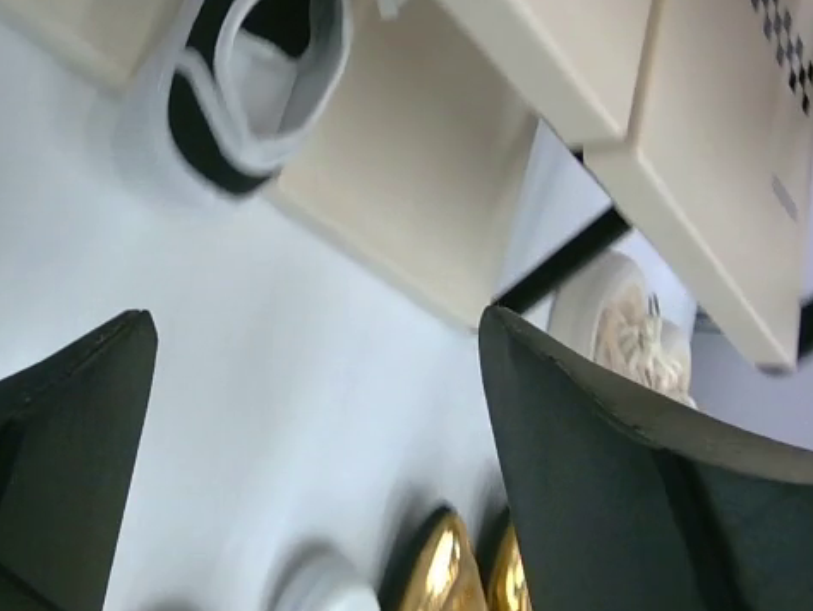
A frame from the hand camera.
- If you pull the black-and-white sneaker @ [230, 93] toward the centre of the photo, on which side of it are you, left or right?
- Right
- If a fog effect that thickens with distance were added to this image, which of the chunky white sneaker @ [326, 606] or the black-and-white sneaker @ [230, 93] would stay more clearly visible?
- The black-and-white sneaker
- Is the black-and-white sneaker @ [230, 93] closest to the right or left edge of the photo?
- Left
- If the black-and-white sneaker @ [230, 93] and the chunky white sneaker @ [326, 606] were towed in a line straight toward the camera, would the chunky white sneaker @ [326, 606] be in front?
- No
